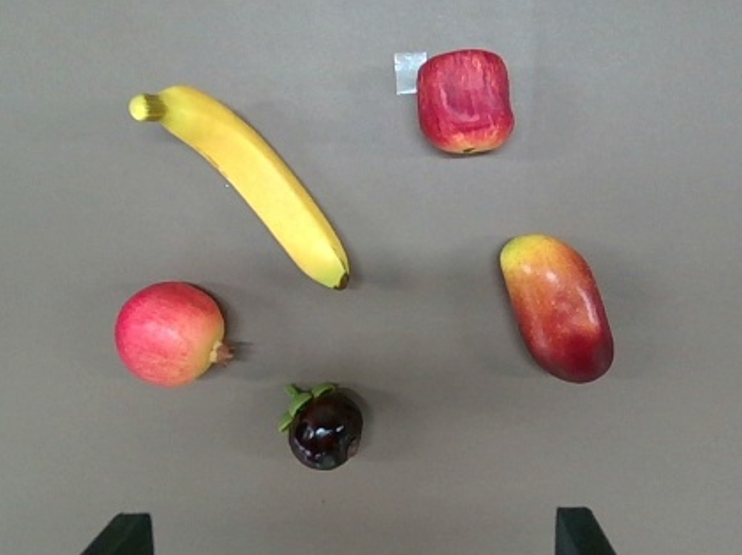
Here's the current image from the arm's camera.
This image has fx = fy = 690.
In this image, would the small dark purple fruit seen at (325, 429) be right or left of the oblong red-and-yellow fruit seen at (557, 307)? left
Tell me whether the small dark purple fruit seen at (325, 429) needs to go down or up in the image to reach the round pinkish-red fruit seen at (170, 333). up
In the wrist camera's frame, what's the left/right, up/down and forward/back translation from the long yellow banana seen at (254, 180) to the round pinkish-red fruit seen at (170, 333)? (in meters) A rough figure will do. 0.06 to the left, 0.11 down and 0.01 back
Toward the oblong red-and-yellow fruit seen at (557, 307) in the image: is the blocky deep-red apple moved up or down? down
For the long yellow banana, the stationary target, which direction must the blocky deep-red apple be moved horizontally in the image? left
Would going 0.16 m forward leave the gripper's fingertips short of the blocky deep-red apple? Answer yes or no. yes
